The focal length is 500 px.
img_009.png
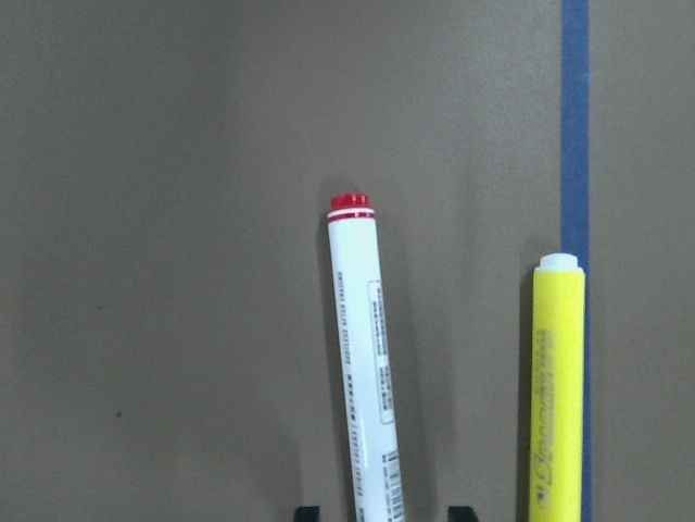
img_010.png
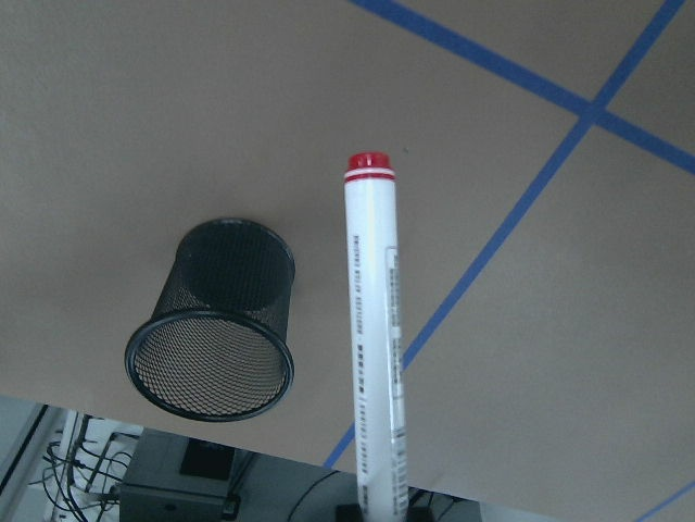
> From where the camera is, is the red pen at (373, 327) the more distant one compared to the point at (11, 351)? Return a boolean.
false
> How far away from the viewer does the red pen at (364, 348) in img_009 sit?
160 mm
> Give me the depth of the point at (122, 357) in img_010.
408 mm
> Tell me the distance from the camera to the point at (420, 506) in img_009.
168 mm
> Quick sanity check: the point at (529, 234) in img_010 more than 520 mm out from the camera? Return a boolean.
false
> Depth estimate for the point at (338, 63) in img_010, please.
280 mm
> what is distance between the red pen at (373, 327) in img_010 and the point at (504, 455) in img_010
444 mm
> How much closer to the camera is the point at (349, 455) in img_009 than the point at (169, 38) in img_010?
100 mm
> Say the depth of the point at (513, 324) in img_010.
402 mm
